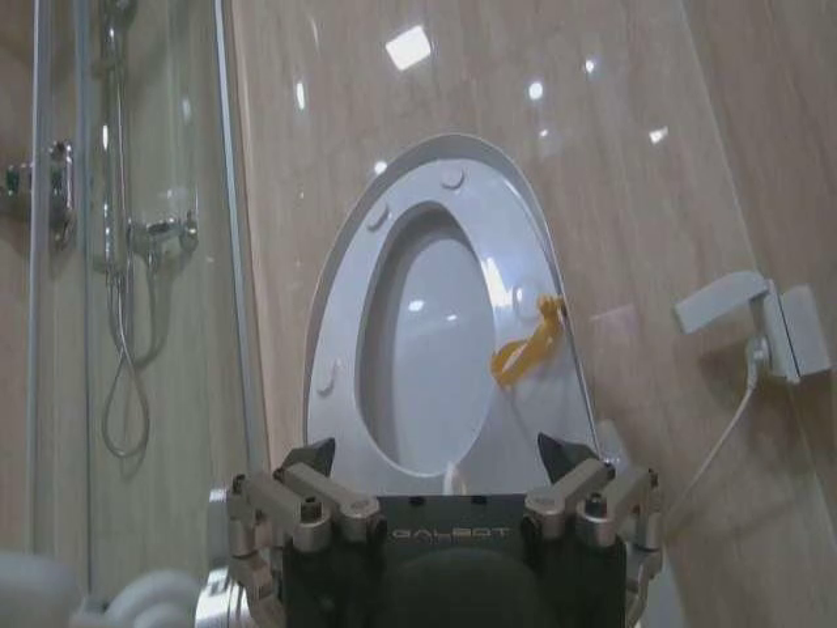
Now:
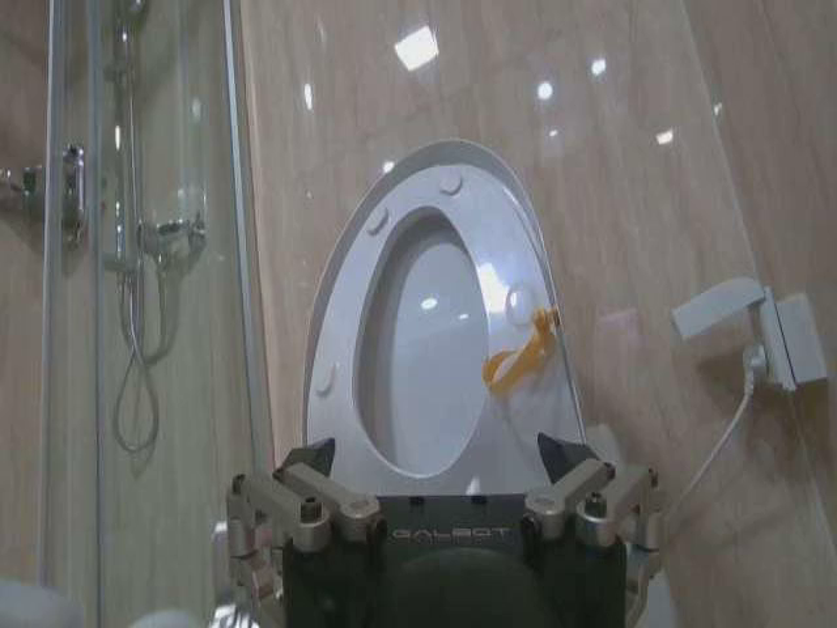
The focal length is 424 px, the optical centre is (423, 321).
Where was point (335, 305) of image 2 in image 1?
[334, 303]
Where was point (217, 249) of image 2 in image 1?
[208, 249]
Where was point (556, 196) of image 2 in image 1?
[555, 193]
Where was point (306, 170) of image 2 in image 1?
[300, 169]
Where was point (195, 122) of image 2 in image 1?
[185, 121]
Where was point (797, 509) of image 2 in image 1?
[799, 502]
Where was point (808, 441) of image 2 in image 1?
[810, 434]
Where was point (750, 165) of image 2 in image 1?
[749, 159]
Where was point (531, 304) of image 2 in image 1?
[538, 294]
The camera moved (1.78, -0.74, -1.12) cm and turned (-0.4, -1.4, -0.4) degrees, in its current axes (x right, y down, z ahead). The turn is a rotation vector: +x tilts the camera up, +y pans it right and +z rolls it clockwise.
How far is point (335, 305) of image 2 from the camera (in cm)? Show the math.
Match in image 1: (334, 303)
Lens distortion: small
Corrected for the turn = (334, 303) rotated by (0.4, 1.4, 0.4) degrees = (345, 300)
Shift in x = 345 − 335 = 10 px
Pixels from centre = 345 − 423 = -78 px
Depth = (focal length × move right − pixels from centre × move ahead) / shift = (424 × 1.78 − (-78) × (-1.12)) / 10 = (754.72 − 87.36) / 10 = 667.36 / 10 = 66.7 cm
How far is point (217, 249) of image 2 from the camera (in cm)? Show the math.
Match in image 1: (208, 249)
Lens distortion: small, but non-square pixels can throw off triangulation
Depth by eye ≈ 112.2 cm
